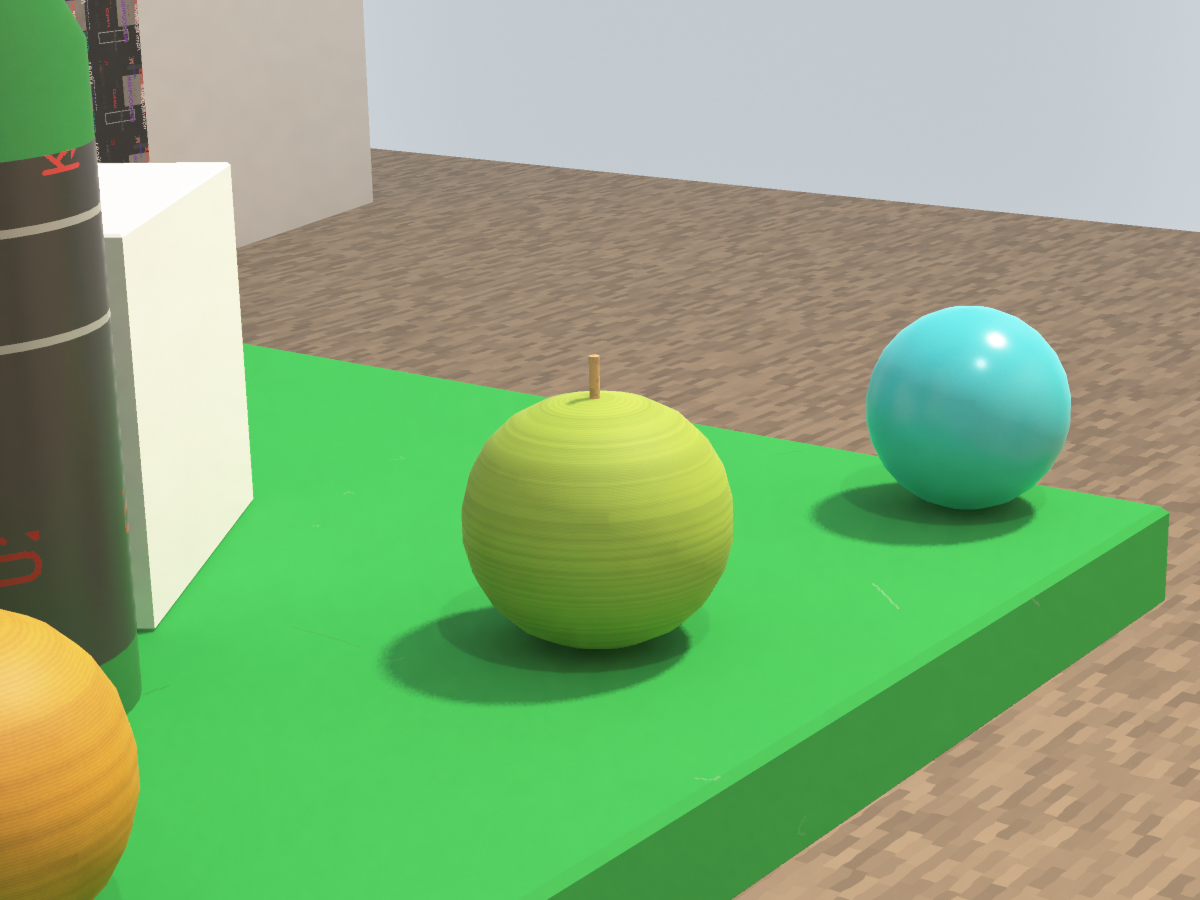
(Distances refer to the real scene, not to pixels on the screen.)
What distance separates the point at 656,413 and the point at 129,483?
130mm

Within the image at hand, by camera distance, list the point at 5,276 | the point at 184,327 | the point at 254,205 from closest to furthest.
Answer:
the point at 5,276, the point at 184,327, the point at 254,205

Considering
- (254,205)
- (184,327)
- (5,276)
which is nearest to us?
(5,276)

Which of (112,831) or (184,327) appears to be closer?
(112,831)

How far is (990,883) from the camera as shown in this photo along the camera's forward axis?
2.068 meters

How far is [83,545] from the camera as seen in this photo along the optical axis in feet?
1.596

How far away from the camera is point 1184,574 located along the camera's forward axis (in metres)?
2.854

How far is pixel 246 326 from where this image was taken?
14.135ft

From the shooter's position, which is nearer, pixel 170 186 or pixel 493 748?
pixel 493 748

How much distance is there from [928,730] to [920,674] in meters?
0.016

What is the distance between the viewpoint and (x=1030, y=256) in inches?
187.86

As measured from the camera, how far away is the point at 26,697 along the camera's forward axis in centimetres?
38.0

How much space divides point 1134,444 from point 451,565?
2.938 meters

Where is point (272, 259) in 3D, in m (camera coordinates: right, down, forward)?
(-0.713, -0.414, 4.925)

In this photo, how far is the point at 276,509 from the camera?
651mm

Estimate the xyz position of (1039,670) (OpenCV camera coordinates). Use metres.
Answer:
(0.113, 0.057, 0.583)

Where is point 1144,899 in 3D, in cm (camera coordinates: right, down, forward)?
(48.9, 40.3, 203.2)

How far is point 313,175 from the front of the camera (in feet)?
17.461

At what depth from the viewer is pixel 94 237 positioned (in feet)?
1.581

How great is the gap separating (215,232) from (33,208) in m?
0.154

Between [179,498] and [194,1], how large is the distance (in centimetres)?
441.2

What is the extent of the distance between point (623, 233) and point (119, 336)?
4610 millimetres

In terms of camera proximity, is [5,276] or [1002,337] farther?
[1002,337]
